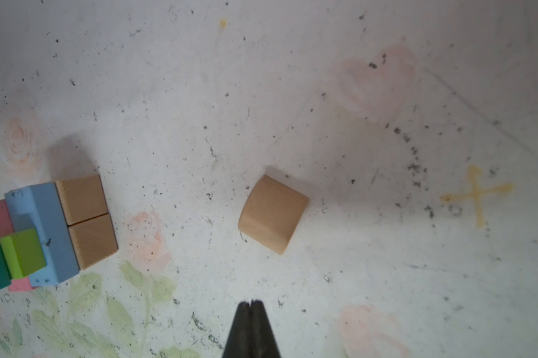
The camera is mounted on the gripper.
Is the breadth of the tan half-round block smaller than 0.04 m?

yes

